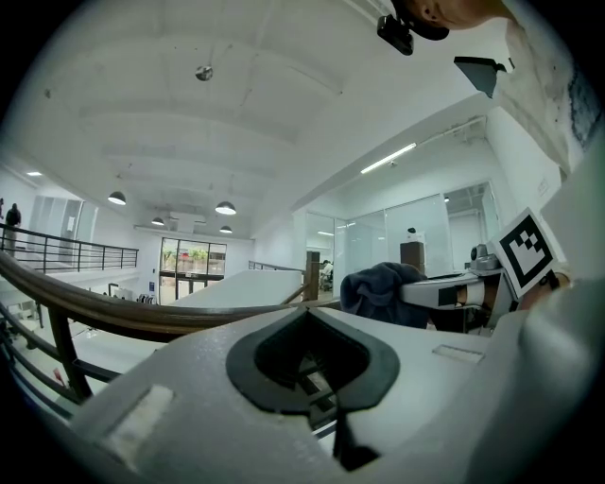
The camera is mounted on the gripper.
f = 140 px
depth from camera for the surface at (392, 250)
Measure in m. 2.74 metres
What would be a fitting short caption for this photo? Fisheye view of a bright upper-floor interior
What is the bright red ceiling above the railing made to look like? The ceiling is white, not red.
Range to the cloth near (378, 289), in m? 0.17 metres
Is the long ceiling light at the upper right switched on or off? The long ceiling light is switched on.
